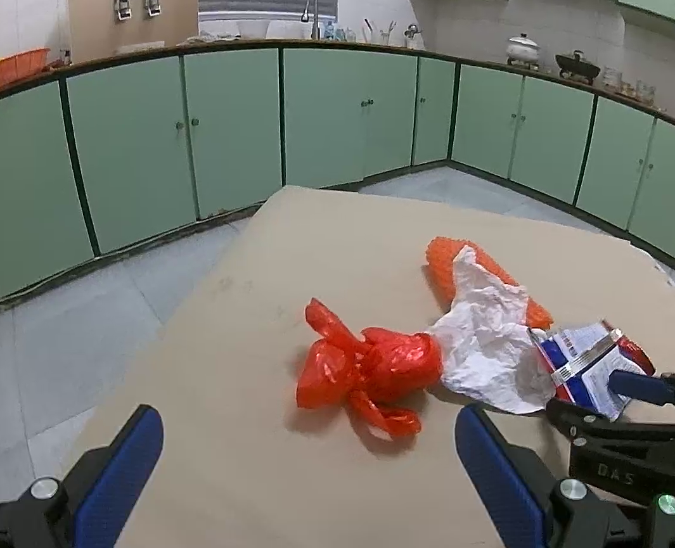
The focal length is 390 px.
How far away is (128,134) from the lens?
1190mm

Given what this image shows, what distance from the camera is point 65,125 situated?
100.7cm

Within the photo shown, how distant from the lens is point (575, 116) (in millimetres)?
1812

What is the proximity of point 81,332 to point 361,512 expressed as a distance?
1176 millimetres

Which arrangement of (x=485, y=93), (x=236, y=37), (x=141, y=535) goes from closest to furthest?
(x=141, y=535) → (x=236, y=37) → (x=485, y=93)

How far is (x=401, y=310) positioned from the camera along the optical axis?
0.315 metres

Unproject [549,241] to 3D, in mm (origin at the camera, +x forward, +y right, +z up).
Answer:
(450, 274, 46)

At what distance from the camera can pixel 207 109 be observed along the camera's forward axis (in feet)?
4.478

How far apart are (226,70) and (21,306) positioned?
1.208 metres

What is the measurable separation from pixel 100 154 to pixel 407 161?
68.23 inches

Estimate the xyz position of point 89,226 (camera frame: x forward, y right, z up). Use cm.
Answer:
(122.0, -90.8, 19.4)

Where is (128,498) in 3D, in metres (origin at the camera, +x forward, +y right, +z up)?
(0.078, -0.054, -0.058)

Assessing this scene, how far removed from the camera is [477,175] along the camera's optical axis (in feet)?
8.210

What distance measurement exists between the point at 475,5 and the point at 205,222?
2664 millimetres

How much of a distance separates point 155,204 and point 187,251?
0.756 ft

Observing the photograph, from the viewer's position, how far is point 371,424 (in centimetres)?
21.7

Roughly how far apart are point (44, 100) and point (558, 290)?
1427mm

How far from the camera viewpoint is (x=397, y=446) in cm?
20.4

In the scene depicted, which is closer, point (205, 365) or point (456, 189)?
point (205, 365)

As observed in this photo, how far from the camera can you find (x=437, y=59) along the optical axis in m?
2.118

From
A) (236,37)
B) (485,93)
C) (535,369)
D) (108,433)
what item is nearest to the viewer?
(108,433)
